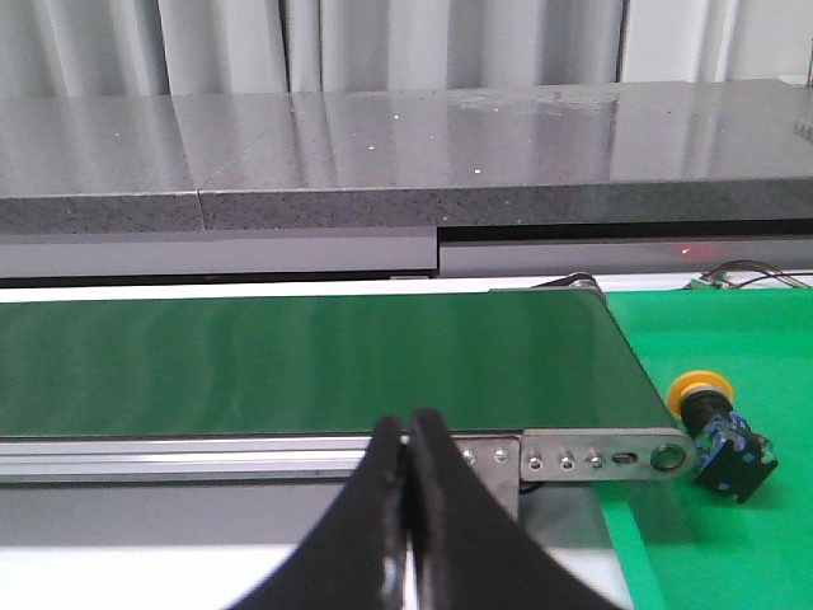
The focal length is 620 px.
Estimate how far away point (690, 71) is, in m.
1.059
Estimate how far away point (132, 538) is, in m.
0.352
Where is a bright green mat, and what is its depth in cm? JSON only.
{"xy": [748, 533], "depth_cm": 32.3}
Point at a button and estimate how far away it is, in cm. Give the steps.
Location: (715, 431)
Endpoints: (676, 380), (753, 492)
Size in the image = √((753 − 676)² + (492 − 380)²) = 136 px
Real size ≈ 8.2 cm
Distance = focal length × real size ÷ size in the image = 620 × 8.2 ÷ 136 = 37.4 cm
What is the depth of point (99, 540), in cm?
35.2
